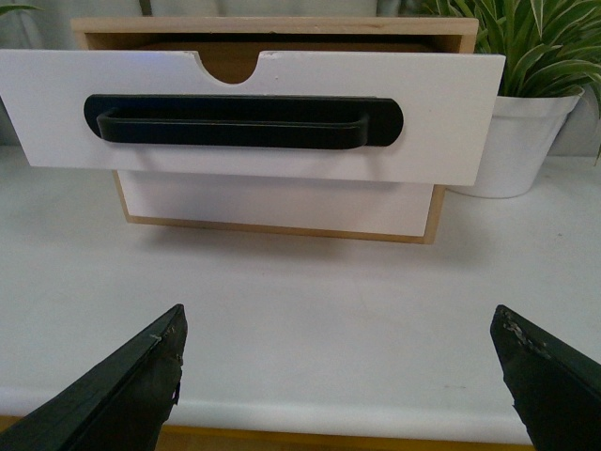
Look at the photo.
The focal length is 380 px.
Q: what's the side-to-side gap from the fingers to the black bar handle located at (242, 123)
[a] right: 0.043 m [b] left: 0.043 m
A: [b]
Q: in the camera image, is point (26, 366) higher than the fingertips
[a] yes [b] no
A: [b]
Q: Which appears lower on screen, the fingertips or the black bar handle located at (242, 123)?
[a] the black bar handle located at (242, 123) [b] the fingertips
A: [b]
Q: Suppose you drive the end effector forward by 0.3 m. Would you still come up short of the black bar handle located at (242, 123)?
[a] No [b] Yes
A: [a]
